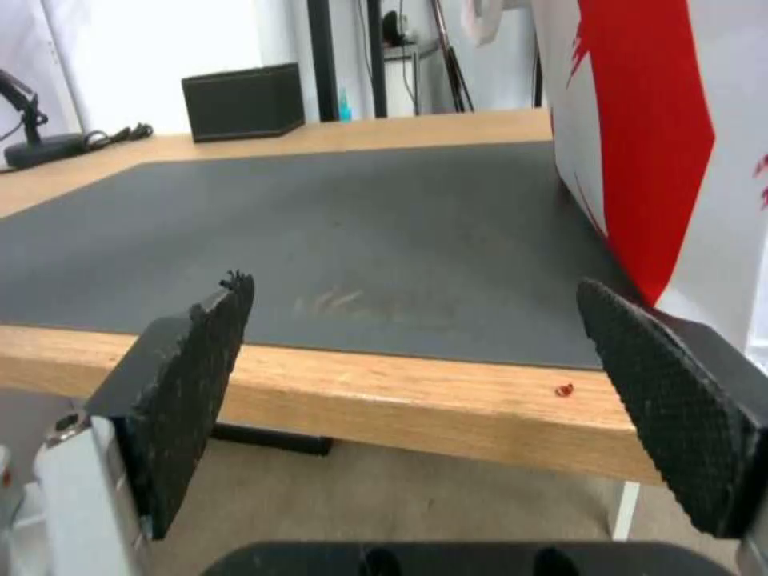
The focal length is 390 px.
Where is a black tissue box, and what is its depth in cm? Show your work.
Location: (254, 102)
Endpoints: (188, 112), (301, 96)
Size in pixels = √((301 - 188)² + (112 - 96)²) = 114 px
Real size ≈ 22.6 cm
Distance from the camera = focal length × real size / size in pixels = 390 × 22.6 / 114 = 77.3 cm
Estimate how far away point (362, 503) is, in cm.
108.1
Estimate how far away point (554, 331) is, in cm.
21.0
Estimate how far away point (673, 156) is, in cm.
16.3
